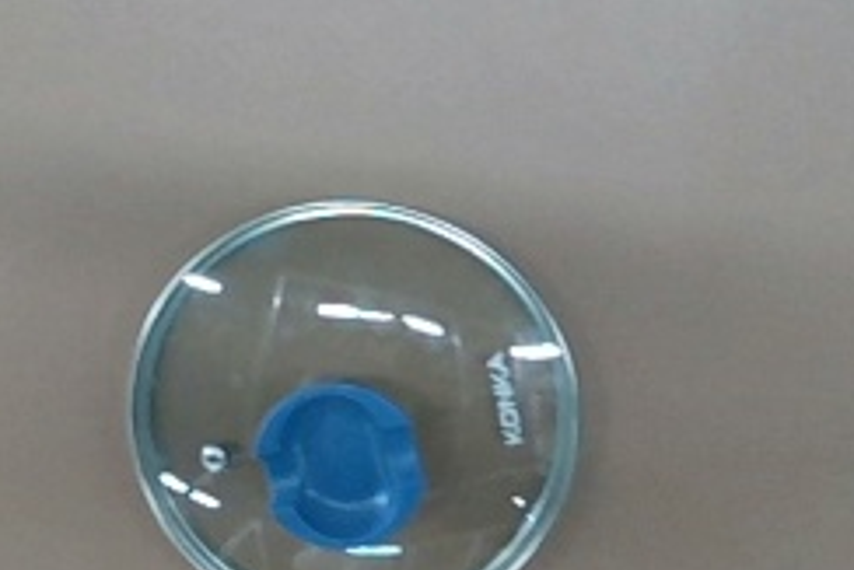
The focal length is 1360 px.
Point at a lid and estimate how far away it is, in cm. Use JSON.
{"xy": [355, 459], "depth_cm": 46.6}
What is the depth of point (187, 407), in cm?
52.5
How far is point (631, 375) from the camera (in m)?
0.507
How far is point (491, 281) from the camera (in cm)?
50.5
